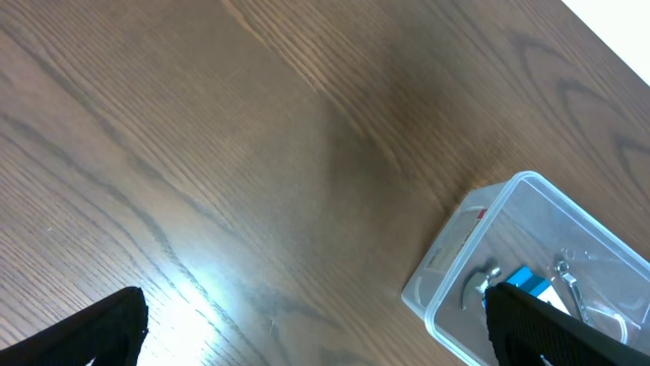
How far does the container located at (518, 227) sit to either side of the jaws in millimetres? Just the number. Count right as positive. 241
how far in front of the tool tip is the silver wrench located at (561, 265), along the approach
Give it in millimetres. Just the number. 259
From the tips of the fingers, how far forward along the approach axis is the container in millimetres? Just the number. 278
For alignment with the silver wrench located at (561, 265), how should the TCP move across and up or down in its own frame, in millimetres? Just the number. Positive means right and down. (299, 206)
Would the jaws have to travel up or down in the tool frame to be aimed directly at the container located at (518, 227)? down
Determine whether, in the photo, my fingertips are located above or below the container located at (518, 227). below
